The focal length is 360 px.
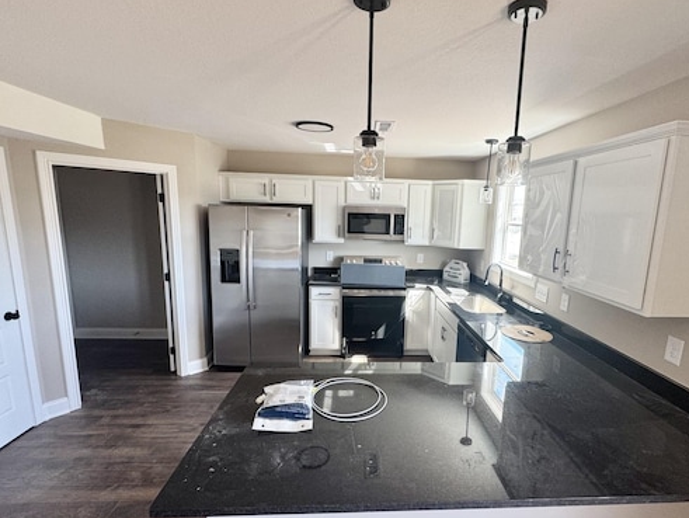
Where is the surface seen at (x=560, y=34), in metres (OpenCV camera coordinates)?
(0.79, -0.81, 1.27)

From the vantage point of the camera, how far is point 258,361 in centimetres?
389

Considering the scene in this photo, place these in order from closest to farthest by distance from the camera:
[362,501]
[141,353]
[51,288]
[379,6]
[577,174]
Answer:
[362,501] < [379,6] < [577,174] < [51,288] < [141,353]

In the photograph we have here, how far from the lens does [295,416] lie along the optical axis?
1.37m

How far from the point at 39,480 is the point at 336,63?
2959mm

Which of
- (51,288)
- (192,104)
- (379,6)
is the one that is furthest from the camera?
(51,288)

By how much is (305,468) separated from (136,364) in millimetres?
3675

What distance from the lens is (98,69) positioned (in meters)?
1.99

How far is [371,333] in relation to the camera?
13.1 feet

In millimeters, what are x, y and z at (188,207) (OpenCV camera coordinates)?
(-1436, -475, 3632)

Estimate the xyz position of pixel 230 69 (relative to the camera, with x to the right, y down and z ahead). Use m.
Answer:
(-0.54, -0.92, 1.89)

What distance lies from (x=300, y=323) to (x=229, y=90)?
233 cm

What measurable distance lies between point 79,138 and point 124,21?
1904 millimetres

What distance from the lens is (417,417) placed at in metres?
1.38

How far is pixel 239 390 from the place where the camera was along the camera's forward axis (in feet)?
5.47

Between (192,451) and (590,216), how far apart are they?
6.32 ft

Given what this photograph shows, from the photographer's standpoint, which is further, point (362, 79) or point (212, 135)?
point (212, 135)

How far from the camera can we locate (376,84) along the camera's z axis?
1.93 metres

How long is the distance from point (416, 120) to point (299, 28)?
1.36 meters

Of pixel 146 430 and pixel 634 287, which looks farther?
pixel 146 430

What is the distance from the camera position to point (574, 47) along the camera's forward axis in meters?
1.35

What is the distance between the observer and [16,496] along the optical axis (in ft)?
7.36

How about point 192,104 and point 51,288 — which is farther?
point 51,288
